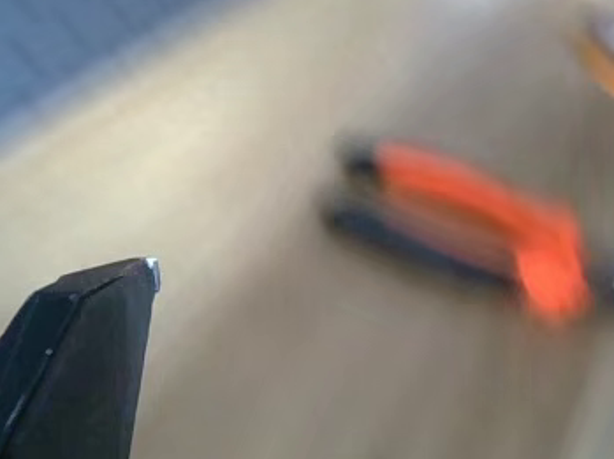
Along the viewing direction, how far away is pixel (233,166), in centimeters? 28.6
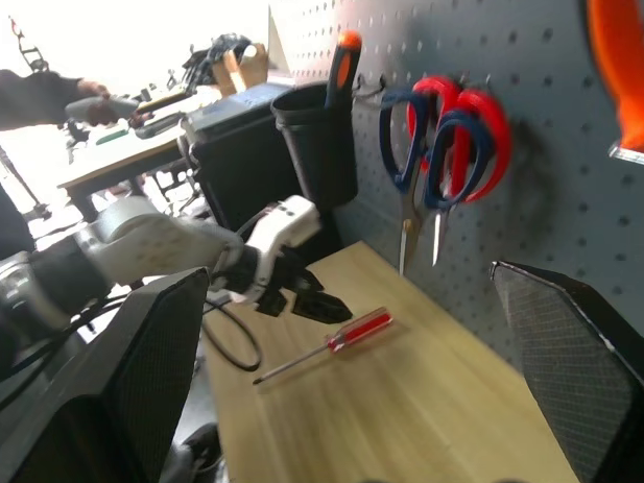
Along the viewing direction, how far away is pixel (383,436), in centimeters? 37.5
